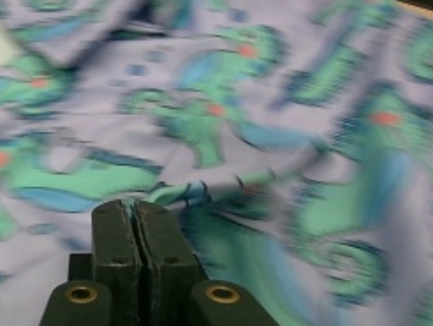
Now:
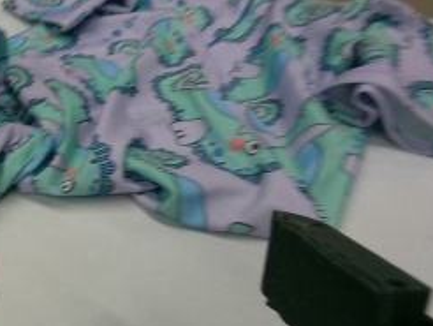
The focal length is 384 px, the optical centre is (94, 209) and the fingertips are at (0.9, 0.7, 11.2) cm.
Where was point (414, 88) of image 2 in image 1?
out of view
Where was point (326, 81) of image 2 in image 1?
out of view
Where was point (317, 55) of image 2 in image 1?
out of view
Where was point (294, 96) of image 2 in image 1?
[412, 261]
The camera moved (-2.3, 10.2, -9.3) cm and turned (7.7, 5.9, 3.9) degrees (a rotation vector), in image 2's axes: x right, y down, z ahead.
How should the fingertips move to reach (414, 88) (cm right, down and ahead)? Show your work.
Same point in image 1: out of view, so can't triangulate
Depth ≈ 23.4 cm
Right of the camera ≈ 19.7 cm
Down from the camera ≈ -7.4 cm
From the fingertips = (right, down, depth) − fingertips = (19.7, -7.4, 23.4) − (0.9, 0.7, 11.2) = (18.8, -8.1, 12.2) cm
Would the fingertips close on that exact spot? no
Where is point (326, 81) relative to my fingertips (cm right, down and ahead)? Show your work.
Same point in image 1: out of view, so can't triangulate
Depth ≈ 24.6 cm
Right of the camera = (x − centre x) × depth ÷ focal length = (326 − 94) × 24.6 ÷ 384 = 14.9 cm
Down from the camera = (y − centre y) × depth ÷ focal length = (81 − 209) × 24.6 ÷ 384 = -8.2 cm
From the fingertips = (right, down, depth) − fingertips = (14.9, -8.2, 24.6) − (0.9, 0.7, 11.2) = (14.0, -8.9, 13.4) cm
Would the fingertips close on that exact spot? no
